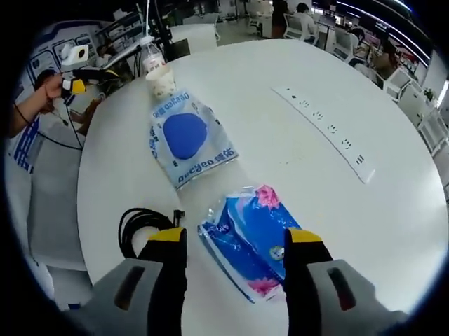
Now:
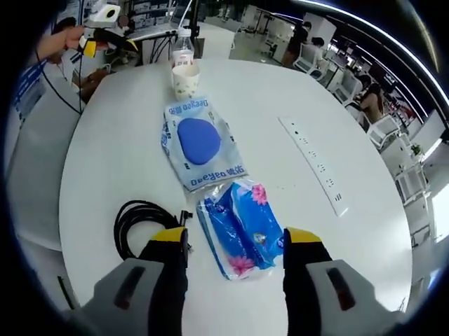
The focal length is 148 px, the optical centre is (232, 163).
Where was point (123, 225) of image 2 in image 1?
[127, 235]
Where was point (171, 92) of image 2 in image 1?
[154, 97]
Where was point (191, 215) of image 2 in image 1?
[183, 213]
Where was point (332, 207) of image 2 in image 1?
[354, 172]
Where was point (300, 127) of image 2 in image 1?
[298, 91]
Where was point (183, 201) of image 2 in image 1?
[177, 202]
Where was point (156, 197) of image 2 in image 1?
[151, 202]
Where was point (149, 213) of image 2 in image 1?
[146, 218]
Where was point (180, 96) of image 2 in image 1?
[161, 97]
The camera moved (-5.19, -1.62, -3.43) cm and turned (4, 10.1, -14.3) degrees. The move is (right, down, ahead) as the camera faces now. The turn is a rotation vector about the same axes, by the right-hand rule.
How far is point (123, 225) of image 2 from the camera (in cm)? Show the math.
Same point in image 1: (127, 235)
Lens distortion: too large to triangulate
Estimated depth ≈ 16.0 cm
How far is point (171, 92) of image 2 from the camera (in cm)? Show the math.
Same point in image 1: (154, 97)
Lens distortion: too large to triangulate
Estimated depth ≈ 35.3 cm
